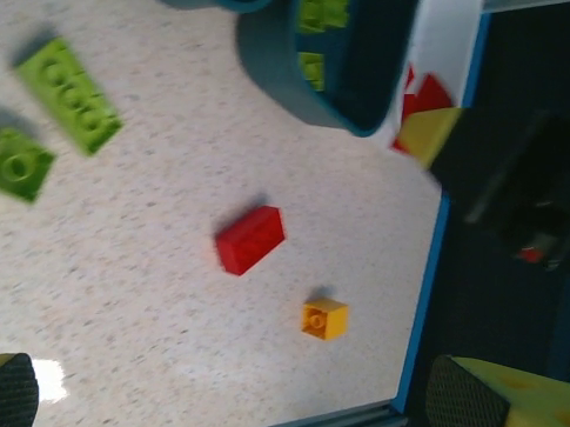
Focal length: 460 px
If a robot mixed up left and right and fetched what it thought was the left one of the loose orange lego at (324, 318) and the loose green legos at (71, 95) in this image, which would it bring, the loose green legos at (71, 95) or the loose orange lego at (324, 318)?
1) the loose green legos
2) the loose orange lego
2

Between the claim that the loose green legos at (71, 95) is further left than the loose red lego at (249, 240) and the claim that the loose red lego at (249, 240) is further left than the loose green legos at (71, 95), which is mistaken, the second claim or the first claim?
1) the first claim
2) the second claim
2

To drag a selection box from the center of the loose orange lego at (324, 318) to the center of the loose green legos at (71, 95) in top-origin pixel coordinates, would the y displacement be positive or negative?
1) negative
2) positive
1

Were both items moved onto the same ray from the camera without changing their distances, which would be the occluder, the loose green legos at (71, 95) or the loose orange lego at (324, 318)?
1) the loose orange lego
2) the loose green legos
2

